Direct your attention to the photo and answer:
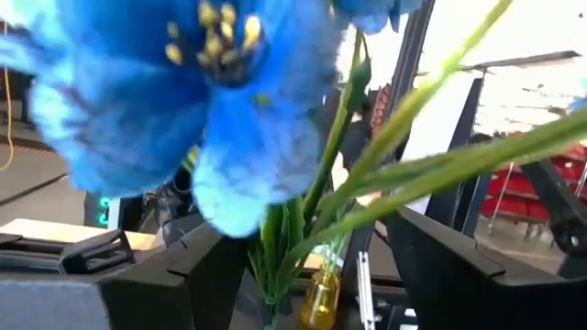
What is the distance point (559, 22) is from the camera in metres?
3.117

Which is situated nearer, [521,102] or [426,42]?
[426,42]

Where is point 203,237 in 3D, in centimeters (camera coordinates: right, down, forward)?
(-2.4, 1.8, 7.6)

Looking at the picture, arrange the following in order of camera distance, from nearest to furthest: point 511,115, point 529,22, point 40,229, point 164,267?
point 164,267 < point 40,229 < point 529,22 < point 511,115

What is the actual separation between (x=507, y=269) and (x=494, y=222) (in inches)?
205.16

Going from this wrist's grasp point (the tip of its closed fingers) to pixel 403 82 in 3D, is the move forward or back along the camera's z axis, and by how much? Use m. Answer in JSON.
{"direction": "forward", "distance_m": 0.469}

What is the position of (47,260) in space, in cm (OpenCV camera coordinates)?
(-46.5, 17.4, 55.1)

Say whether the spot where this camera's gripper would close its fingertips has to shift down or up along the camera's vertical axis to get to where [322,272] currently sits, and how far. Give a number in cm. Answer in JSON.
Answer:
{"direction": "down", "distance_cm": 17.4}

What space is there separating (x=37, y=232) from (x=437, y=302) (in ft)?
2.735

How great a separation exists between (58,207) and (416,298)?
3.280 m

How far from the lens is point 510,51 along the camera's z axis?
3.395 meters

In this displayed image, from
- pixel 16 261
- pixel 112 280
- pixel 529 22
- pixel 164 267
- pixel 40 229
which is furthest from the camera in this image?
pixel 529 22

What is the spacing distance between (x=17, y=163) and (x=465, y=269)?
4493 mm

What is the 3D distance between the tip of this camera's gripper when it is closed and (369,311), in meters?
0.569

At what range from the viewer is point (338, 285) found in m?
0.554

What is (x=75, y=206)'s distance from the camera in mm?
2663

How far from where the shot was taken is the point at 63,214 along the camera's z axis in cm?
249.5

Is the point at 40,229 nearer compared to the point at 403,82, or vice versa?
the point at 403,82

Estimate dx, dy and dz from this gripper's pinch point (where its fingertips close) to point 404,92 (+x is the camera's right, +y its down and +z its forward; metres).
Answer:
(0.204, -0.167, 0.470)

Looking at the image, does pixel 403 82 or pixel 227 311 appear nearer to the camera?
pixel 227 311

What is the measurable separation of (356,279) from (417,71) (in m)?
0.450

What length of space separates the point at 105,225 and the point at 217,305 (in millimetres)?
2223

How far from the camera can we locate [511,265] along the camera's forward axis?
2.49 inches

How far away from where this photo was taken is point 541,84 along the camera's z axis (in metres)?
3.418

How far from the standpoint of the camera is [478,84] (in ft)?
7.276

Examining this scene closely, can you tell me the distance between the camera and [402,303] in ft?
2.250

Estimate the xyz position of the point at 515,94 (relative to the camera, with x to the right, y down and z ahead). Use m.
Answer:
(2.642, -0.875, 3.526)
